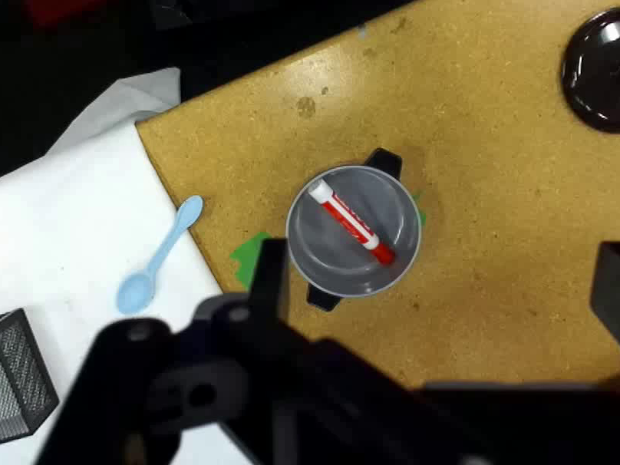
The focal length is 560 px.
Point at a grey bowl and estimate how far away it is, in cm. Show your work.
Location: (338, 266)
Edge pixels: (286, 231), (420, 231)
Apparent span = 420 − 286 = 134 px
Real span ≈ 13.1 cm
Distance = focal length × real span / apparent span = 560 × 13.1 / 134 = 54.7 cm
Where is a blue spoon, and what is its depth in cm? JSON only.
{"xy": [136, 291], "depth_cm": 57.1}
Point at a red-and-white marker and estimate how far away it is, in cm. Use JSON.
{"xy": [321, 191], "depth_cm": 50.6}
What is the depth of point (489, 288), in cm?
59.1
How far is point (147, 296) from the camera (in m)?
0.573
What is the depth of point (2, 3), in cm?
124.1
